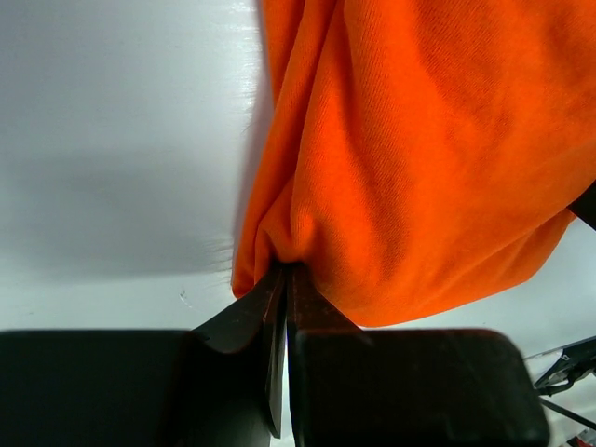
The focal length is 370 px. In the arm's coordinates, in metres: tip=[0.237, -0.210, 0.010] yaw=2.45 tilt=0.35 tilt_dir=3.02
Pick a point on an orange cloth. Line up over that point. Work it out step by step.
Orange cloth: pixel (429, 154)
Spot straight below the gripper: (284, 264)
Error right in the picture ≈ 0.041 m
Error up in the picture ≈ 0.056 m
Picture right, in the arm's axes = (cos(yaw), sin(yaw)) = (cos(2.45), sin(2.45)) = (-0.770, 0.638)
Picture up, in the arm's axes = (-sin(yaw), cos(yaw)) = (-0.638, -0.770)
Move = error right × picture right + error up × picture up = 0.041 × (-0.770, 0.638) + 0.056 × (-0.638, -0.770) = (-0.067, -0.017) m
New position = tip + move = (0.237, -0.210) + (-0.067, -0.017) = (0.170, -0.227) m
Distance to move = √((-0.067)² + (-0.017)²) = 0.069 m
Lined up before the move (within 0.02 m)? 0.069 ≥ 0.02, so no
